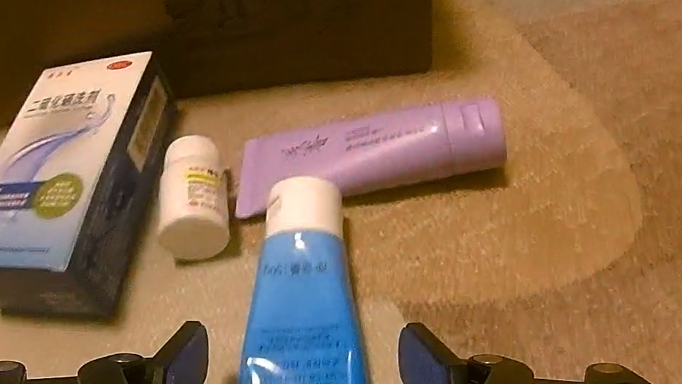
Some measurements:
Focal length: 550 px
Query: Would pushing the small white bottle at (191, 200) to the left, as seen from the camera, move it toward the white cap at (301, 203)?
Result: No.
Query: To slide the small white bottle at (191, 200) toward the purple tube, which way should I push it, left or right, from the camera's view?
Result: Right.
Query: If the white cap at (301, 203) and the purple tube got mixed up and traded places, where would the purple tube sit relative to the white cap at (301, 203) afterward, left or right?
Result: Left.
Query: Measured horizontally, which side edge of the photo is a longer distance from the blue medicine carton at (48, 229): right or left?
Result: Right.
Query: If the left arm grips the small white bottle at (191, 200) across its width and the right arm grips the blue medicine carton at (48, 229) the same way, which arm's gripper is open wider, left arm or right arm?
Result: Right arm.
